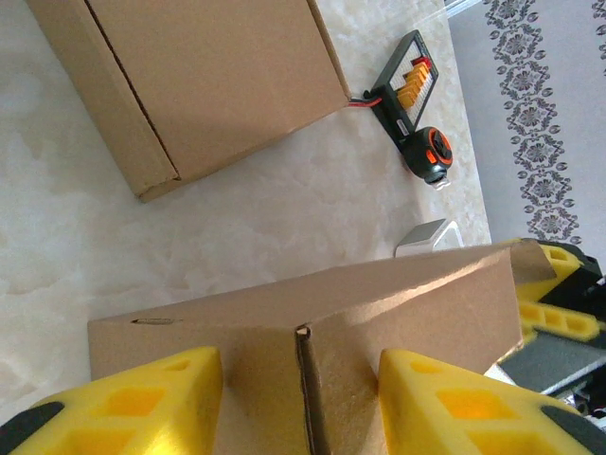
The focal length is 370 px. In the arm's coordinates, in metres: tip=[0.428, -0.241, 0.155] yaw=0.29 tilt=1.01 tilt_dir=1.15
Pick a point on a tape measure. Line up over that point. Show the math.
Tape measure: pixel (431, 154)
Where the gripper would land: (299, 366)
Gap right in the picture ~ 0.290 m
Gap up in the picture ~ 0.185 m
Picture right, in the arm's axes = (cos(yaw), sin(yaw)) = (cos(0.29), sin(0.29)) = (0.958, 0.286)
Picture up, in the arm's axes = (-sin(yaw), cos(yaw)) = (-0.286, 0.958)
Move = gap right * picture right + gap up * picture up = 0.290 * (0.958, 0.286) + 0.185 * (-0.286, 0.958) = (0.225, 0.260) m
Target = tip + move = (0.428, -0.241) + (0.225, 0.260) = (0.653, 0.019) m
Length of the move = sqrt(0.225**2 + 0.260**2) = 0.344 m
Already lined up (within 0.02 m)? 0.344 >= 0.02, so no
